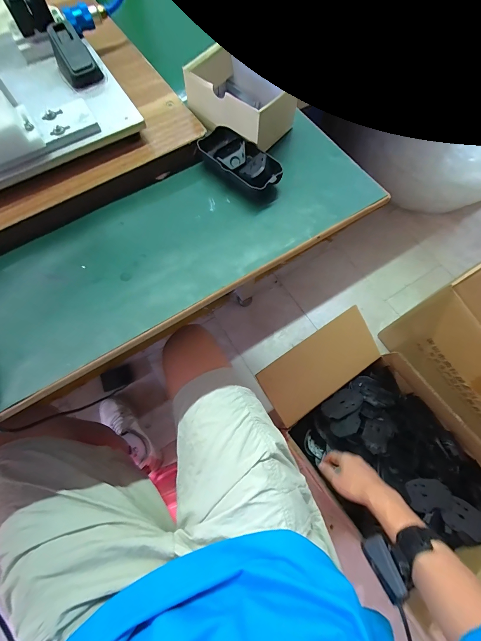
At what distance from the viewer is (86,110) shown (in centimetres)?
33.2

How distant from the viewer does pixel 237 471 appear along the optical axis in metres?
0.379

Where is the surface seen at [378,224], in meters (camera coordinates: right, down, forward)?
(0.581, -0.404, 1.209)

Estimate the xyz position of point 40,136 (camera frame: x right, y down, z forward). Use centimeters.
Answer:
(-22.0, -20.2, 31.6)

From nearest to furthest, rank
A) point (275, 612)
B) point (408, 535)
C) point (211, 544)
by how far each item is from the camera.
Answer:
point (275, 612) → point (211, 544) → point (408, 535)

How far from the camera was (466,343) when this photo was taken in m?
0.702

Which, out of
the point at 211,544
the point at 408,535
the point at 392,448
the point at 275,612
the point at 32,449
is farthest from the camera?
the point at 392,448

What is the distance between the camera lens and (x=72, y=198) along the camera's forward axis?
0.339 metres

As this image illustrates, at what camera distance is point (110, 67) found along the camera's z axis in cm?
38.7

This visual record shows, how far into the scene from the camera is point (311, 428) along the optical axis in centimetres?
84.4

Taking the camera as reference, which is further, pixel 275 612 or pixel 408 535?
pixel 408 535

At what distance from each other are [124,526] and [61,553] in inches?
2.90

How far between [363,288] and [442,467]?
0.645 meters

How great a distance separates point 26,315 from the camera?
1.075 feet

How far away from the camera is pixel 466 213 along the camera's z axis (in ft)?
4.154

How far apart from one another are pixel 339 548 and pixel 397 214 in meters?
1.231

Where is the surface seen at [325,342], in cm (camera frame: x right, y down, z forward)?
(22.9, 6.1, 77.6)

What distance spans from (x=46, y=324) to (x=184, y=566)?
1.077 feet

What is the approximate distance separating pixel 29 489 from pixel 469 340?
2.993ft

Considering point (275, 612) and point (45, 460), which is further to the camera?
point (45, 460)

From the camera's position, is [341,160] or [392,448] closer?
[341,160]

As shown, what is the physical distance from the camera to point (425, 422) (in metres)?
0.753

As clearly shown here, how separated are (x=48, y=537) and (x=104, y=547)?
7.5 centimetres
